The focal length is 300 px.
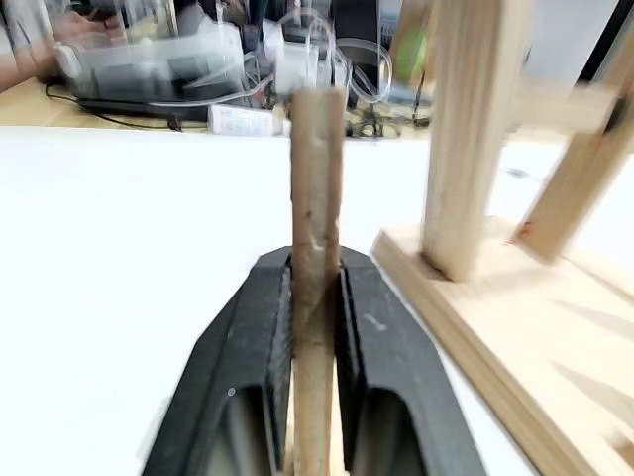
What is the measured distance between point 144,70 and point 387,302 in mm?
575

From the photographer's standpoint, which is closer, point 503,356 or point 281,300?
point 281,300

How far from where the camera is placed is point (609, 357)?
16.5 cm

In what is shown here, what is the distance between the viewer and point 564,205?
21.1cm

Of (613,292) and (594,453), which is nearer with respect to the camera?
(594,453)

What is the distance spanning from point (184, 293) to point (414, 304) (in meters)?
0.153

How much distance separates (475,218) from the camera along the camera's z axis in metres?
0.166

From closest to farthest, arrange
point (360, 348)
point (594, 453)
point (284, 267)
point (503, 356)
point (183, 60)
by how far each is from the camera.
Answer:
point (360, 348) → point (284, 267) → point (594, 453) → point (503, 356) → point (183, 60)

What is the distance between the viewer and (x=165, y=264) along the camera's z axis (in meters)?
0.211

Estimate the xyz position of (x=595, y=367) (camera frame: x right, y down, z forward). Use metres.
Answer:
(0.147, 0.064, 0.157)

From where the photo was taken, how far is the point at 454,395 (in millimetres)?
54

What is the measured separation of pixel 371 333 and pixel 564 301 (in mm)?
207

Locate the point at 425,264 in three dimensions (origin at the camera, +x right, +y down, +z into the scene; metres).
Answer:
(0.077, 0.012, 0.209)

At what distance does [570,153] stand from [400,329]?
22.2 centimetres

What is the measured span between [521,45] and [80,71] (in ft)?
1.972

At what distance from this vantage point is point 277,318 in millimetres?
63

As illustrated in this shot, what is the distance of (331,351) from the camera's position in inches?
3.22

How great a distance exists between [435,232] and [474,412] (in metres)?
0.101

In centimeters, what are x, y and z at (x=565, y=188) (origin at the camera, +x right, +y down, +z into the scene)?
(17.2, -4.0, 20.8)

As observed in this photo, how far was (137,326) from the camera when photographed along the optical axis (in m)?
0.169

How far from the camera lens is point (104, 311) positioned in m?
0.174

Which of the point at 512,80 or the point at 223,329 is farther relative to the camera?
the point at 512,80

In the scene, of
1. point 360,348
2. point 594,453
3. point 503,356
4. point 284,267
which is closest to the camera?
point 360,348
